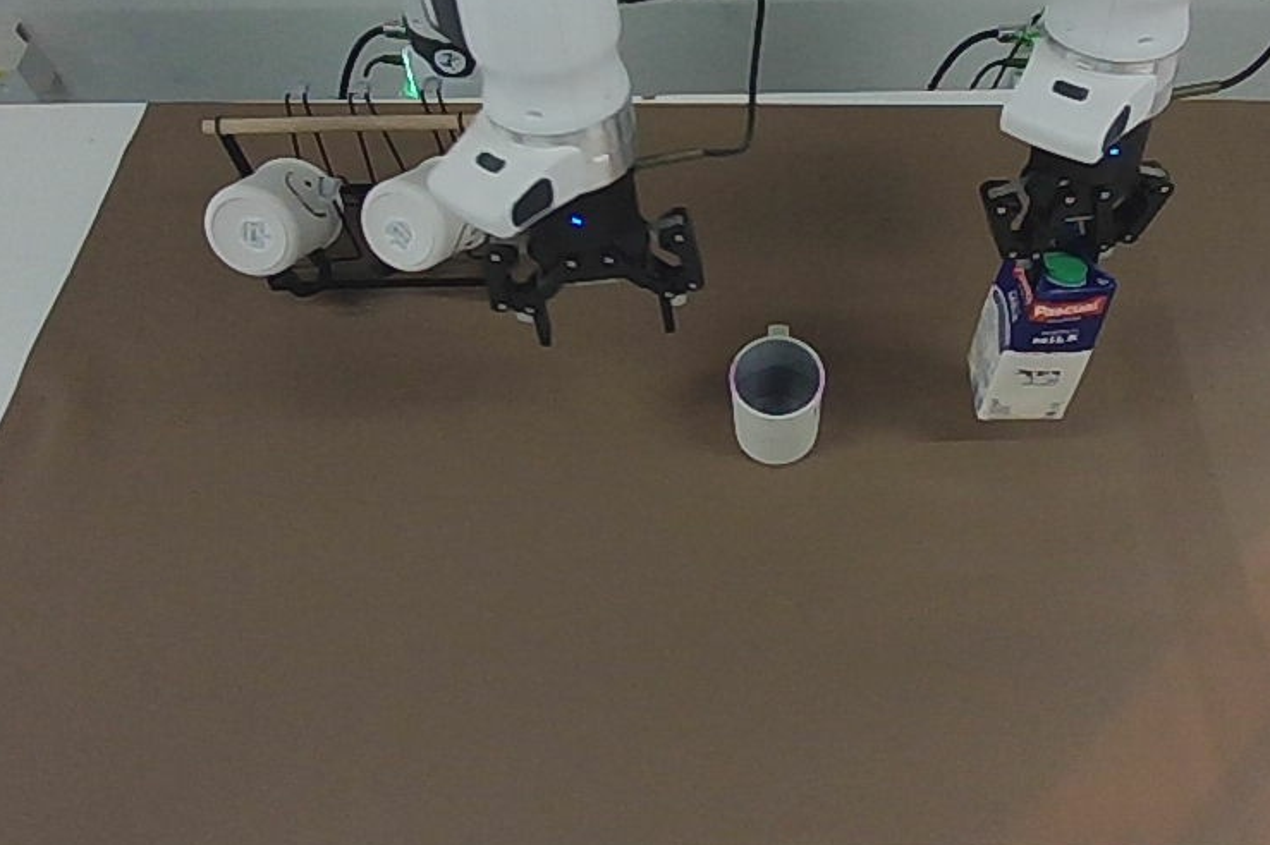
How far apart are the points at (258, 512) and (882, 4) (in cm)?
137.9
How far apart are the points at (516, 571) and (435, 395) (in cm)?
20.2
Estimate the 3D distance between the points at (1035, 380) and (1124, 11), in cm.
34.9
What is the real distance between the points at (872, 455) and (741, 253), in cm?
27.0
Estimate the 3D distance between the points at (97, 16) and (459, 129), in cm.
164.1
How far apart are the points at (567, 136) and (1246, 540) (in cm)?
69.1
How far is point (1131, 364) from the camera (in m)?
1.042
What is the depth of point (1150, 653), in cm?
87.7
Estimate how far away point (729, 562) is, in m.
0.917
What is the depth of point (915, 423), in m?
1.001
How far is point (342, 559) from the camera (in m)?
0.908
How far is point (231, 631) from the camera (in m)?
0.872
